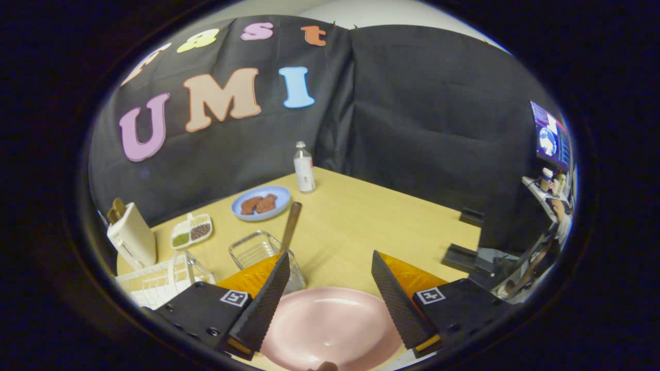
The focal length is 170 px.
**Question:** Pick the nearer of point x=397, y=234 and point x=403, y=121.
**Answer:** point x=397, y=234

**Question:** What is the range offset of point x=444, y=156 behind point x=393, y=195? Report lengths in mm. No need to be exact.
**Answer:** 180 millimeters

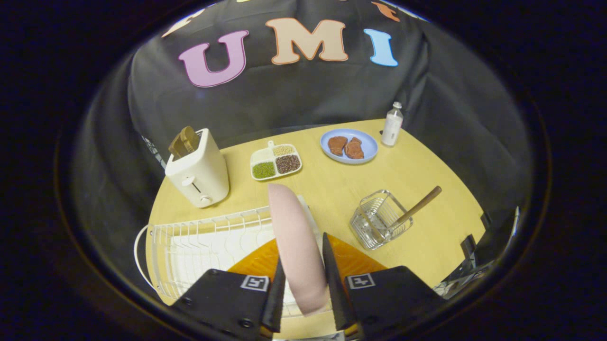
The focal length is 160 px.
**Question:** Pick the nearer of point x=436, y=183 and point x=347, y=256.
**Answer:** point x=347, y=256

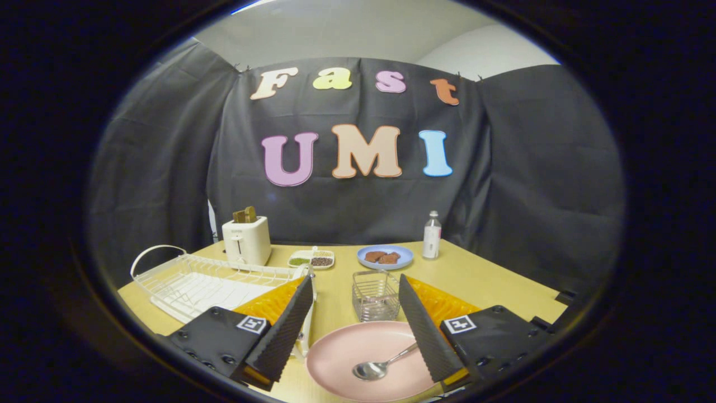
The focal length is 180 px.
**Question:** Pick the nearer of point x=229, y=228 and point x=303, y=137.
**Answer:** point x=229, y=228

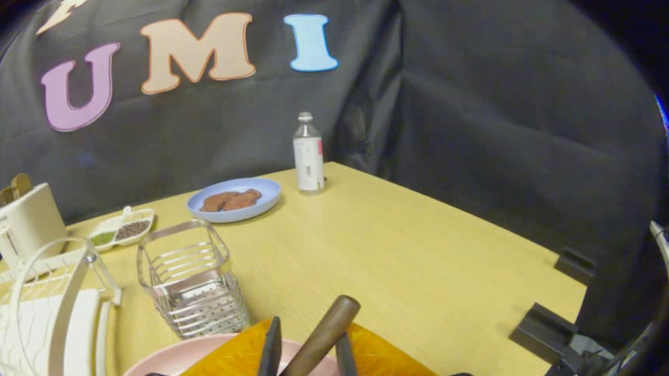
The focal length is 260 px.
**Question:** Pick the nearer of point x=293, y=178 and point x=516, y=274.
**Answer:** point x=516, y=274

